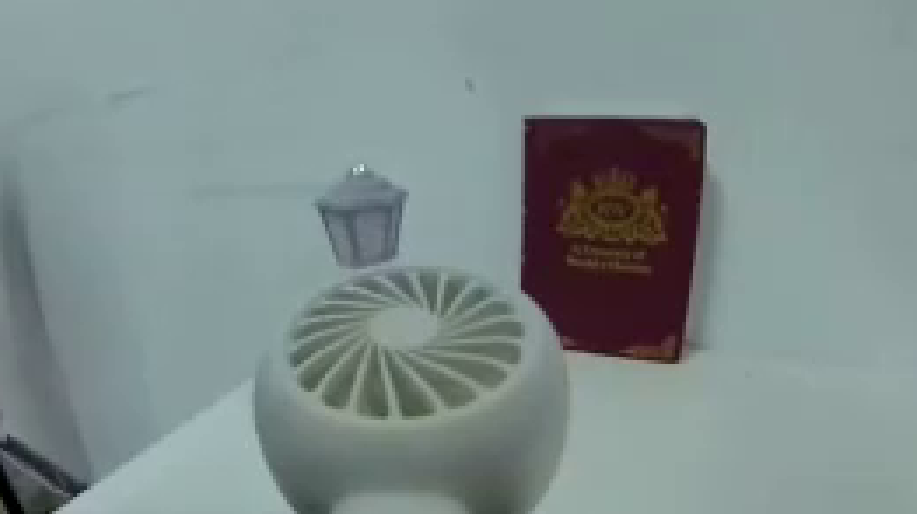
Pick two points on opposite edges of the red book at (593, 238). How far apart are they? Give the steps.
Real size ~ 15.2 cm
Edge pixels: (523, 236), (694, 241)
Apparent size = sqrt((694 - 523)**2 + (241 - 236)**2) = 171 px
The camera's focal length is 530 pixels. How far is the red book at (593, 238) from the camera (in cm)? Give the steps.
Depth = focal length * real size / apparent size = 530 * 15.2 / 171 = 47.1 cm
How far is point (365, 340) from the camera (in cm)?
11.6
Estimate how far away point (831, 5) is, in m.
0.350
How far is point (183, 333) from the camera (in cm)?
81.8
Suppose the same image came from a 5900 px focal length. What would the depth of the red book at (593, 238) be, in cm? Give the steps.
Depth = focal length * real size / apparent size = 5900 * 15.2 / 171 = 524.4 cm
